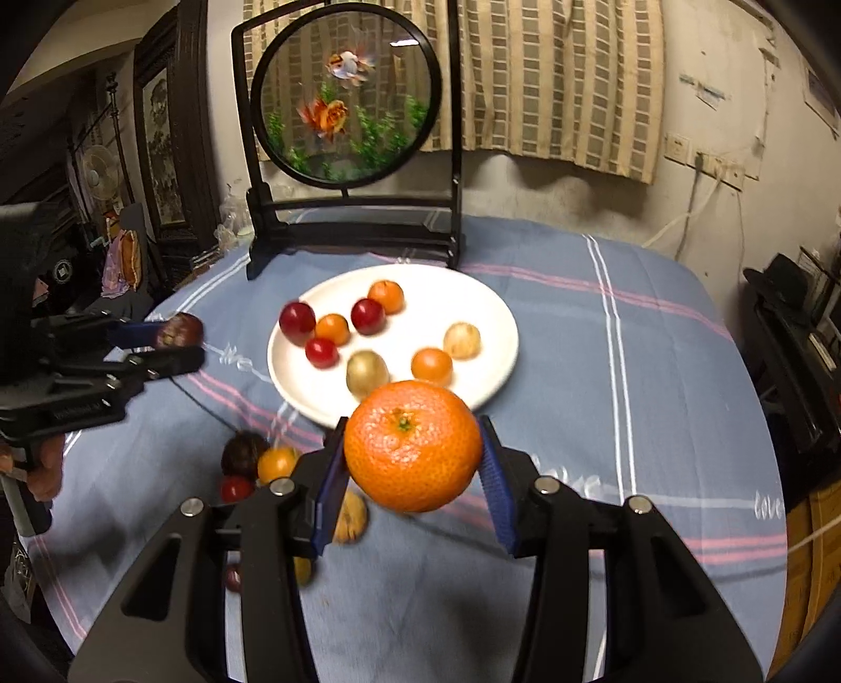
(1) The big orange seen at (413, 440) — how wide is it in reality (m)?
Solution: 0.042 m
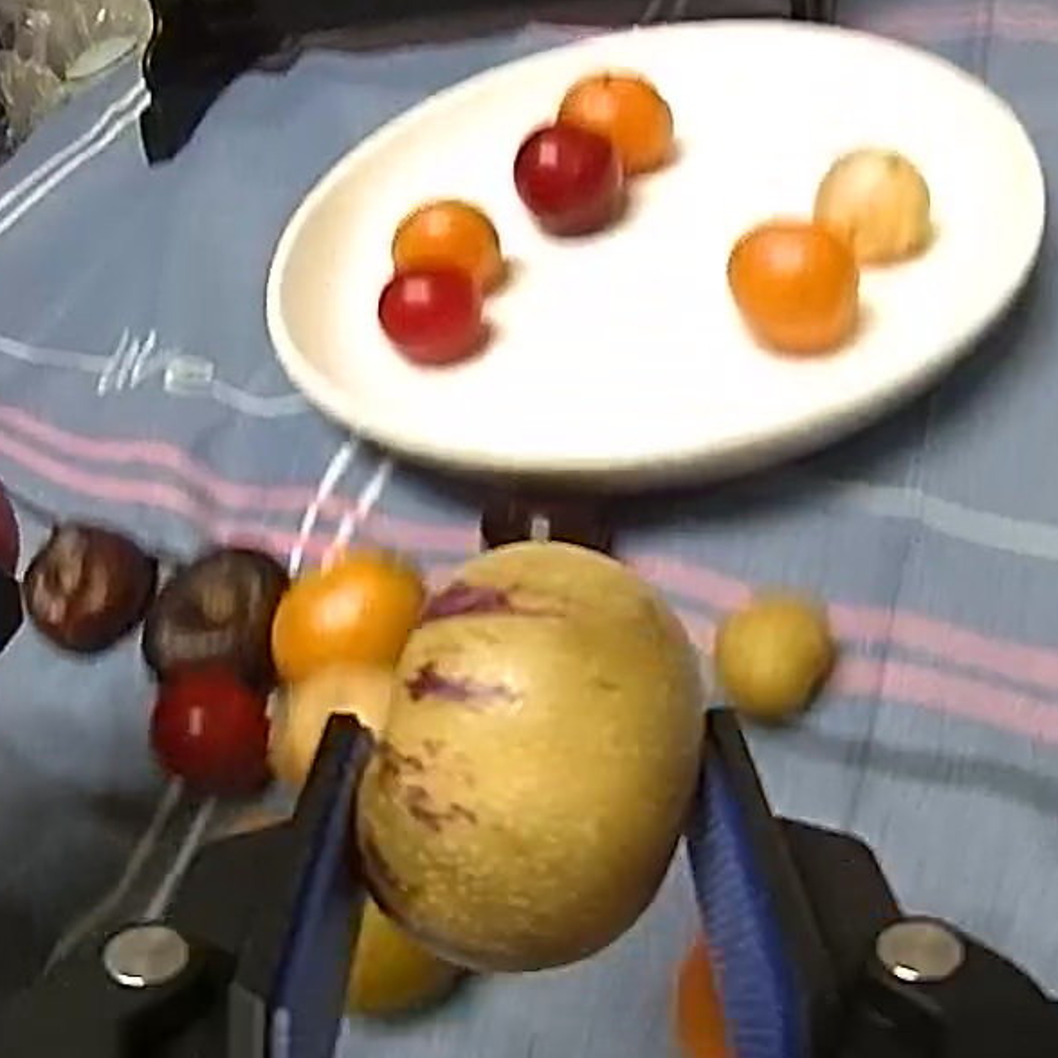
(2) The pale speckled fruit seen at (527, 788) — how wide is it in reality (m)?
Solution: 0.029 m
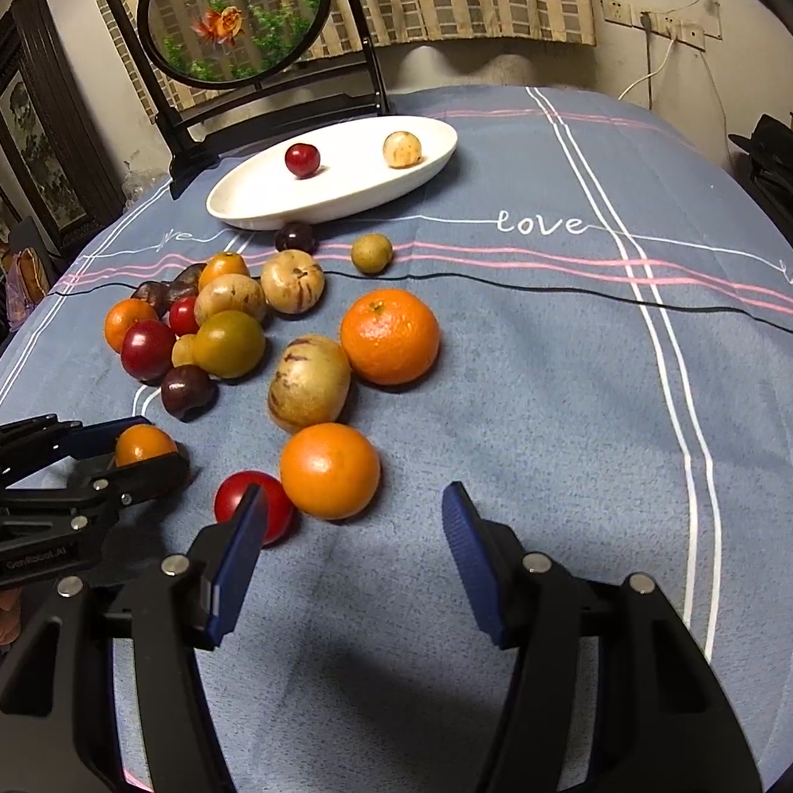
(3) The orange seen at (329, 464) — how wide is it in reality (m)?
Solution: 0.038 m
